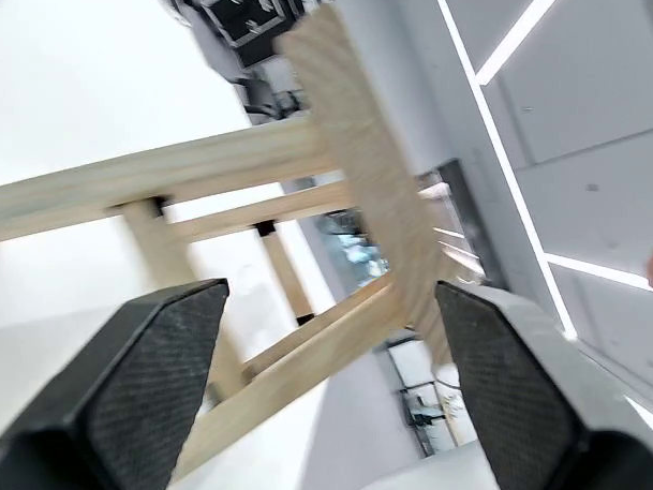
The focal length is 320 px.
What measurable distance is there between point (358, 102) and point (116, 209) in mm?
107

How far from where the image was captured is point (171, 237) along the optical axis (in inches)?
5.18

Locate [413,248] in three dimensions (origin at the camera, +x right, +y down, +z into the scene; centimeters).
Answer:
(3.6, 0.1, 13.2)

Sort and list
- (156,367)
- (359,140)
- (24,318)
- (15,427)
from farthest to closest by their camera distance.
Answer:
(24,318) → (359,140) → (156,367) → (15,427)

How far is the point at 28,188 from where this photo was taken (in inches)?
5.29

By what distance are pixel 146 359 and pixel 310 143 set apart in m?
0.093

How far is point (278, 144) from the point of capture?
12.6 centimetres

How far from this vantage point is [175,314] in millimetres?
70

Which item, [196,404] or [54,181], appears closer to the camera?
[196,404]

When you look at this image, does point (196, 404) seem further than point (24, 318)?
No

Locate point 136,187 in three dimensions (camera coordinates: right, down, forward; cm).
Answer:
(-7.6, -2.3, 13.3)

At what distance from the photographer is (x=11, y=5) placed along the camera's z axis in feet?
0.964

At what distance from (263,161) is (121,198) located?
2.37 inches

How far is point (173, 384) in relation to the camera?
0.223 feet

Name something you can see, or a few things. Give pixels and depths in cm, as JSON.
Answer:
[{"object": "crossbars", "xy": [246, 163], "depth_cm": 12.8}]

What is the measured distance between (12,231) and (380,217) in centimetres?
15.9

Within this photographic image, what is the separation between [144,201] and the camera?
0.441 feet

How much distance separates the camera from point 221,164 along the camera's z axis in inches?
5.08
